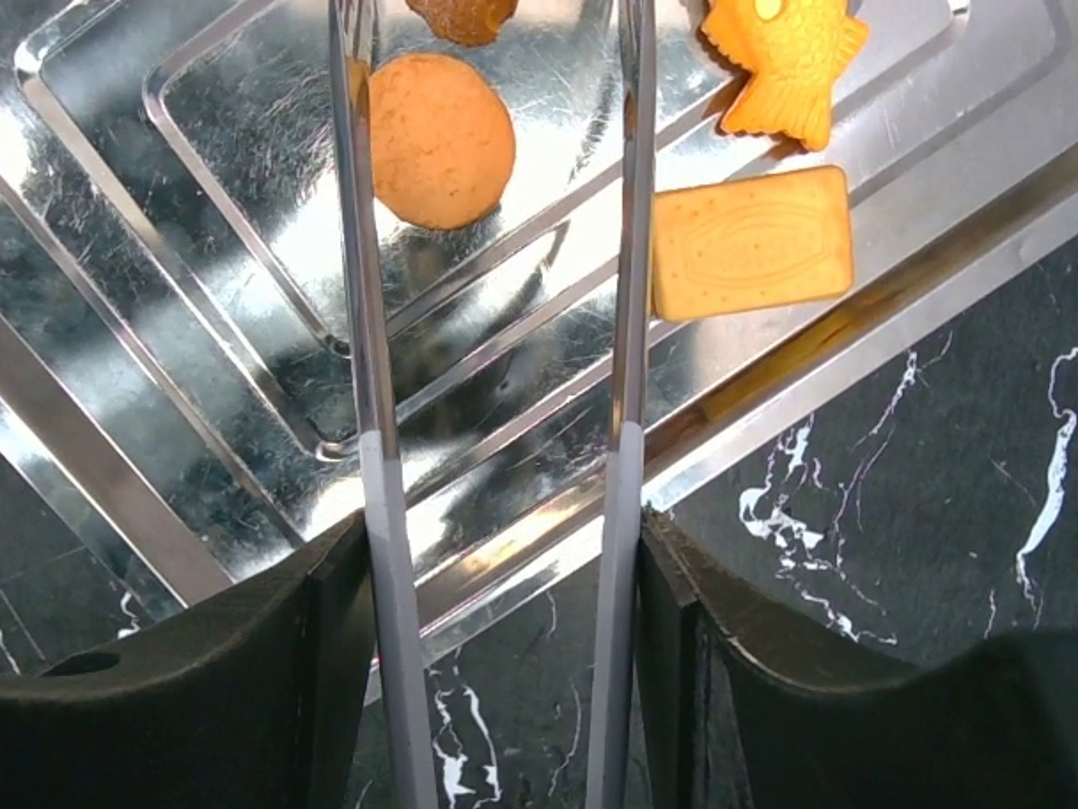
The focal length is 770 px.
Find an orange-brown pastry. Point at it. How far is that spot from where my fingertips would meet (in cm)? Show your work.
Where the fingertips would meet: pixel (503, 524), depth: about 14.9 cm
Orange-brown pastry: pixel (440, 119), depth: about 19.6 cm
Forward = object depth - fingertip depth = 19.6 - 14.9 = 4.7 cm
Right of the fingertips: about -1.9 cm
Down from the fingertips: about -9.8 cm
Total distance = sqrt(forward^2 + right^2 + down^2) = sqrt(4.7^2 + (-1.9)^2 + (-9.8)^2) = 11.0 cm
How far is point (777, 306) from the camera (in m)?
0.225
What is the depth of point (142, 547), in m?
0.215
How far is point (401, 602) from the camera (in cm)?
12.5
